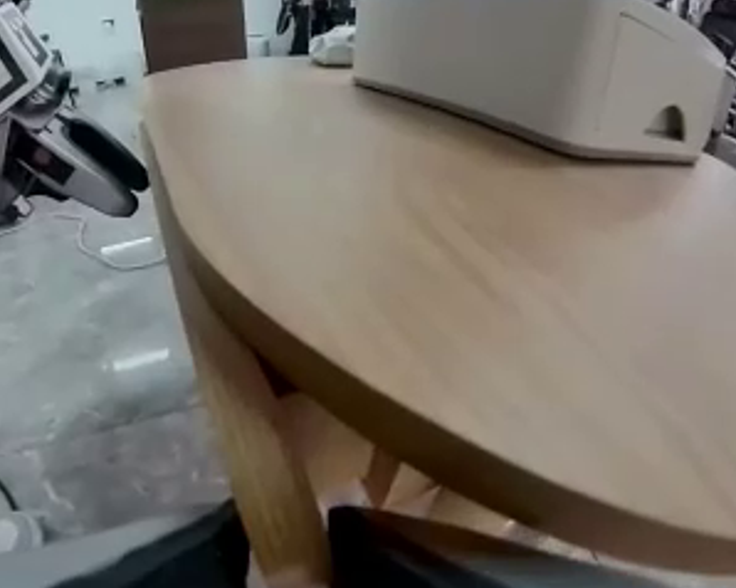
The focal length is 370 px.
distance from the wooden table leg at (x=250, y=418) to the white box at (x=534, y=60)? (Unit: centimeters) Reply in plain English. 22cm or so.
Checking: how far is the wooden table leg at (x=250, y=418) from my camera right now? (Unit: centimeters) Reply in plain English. It's roughly 9cm from the lens.
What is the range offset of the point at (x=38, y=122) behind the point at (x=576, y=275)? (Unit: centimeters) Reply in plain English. Roughly 10cm.
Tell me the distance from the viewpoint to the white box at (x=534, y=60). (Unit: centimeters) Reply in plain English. That's 19cm.
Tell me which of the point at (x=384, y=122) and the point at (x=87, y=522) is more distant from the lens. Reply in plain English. The point at (x=87, y=522), by depth.
